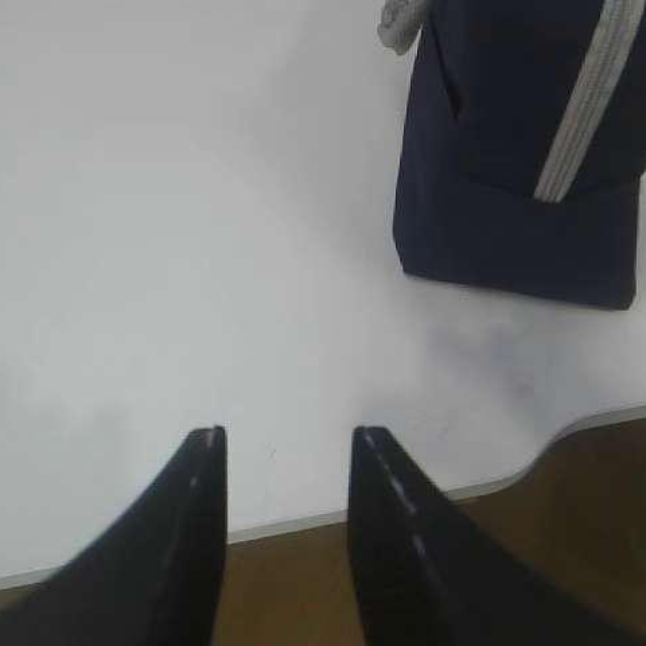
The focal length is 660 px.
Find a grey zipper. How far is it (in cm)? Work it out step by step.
Location: (606, 66)
Edge pixels: (572, 93), (608, 106)
Size in pixels = √((608 − 572)² + (106 − 93)²) = 38 px
Real size ≈ 1.7 cm
Depth = focal length × real size / size in pixels = 660 × 1.7 / 38 = 29.5 cm
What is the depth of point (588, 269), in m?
0.37
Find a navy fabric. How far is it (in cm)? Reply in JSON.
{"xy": [498, 63], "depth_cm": 29.2}
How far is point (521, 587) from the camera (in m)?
0.07
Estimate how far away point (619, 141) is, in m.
0.30
